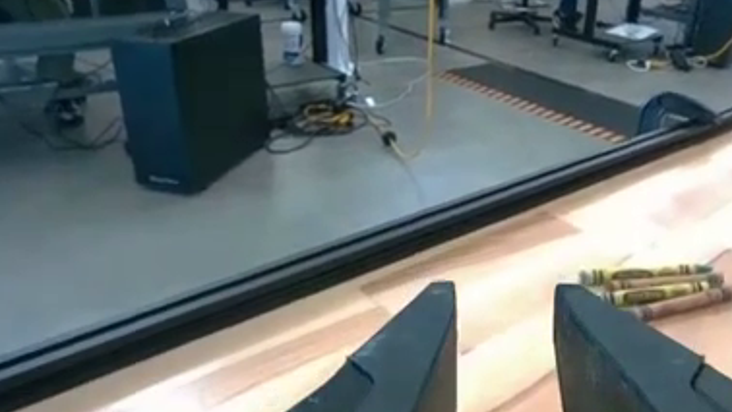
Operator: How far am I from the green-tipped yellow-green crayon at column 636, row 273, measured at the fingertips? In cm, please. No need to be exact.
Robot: I'd put it at 31 cm.
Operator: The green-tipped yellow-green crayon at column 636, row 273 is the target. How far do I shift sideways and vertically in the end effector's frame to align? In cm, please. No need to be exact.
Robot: It's 11 cm right and 12 cm down.
